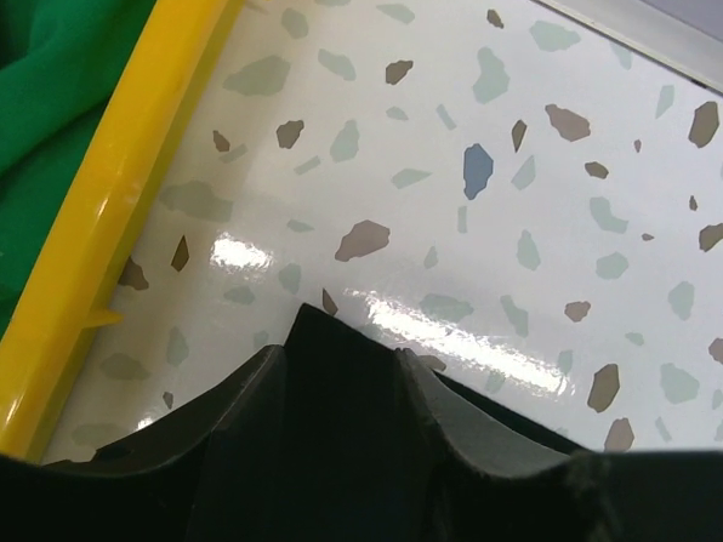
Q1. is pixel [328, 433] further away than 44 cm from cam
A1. no

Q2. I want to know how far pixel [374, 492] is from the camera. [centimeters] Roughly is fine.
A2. 18 cm

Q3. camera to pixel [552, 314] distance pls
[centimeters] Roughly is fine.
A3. 19 cm

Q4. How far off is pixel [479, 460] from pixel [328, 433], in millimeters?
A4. 121 mm

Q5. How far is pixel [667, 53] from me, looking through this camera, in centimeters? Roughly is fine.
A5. 20 cm

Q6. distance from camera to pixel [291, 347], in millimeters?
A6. 177 mm

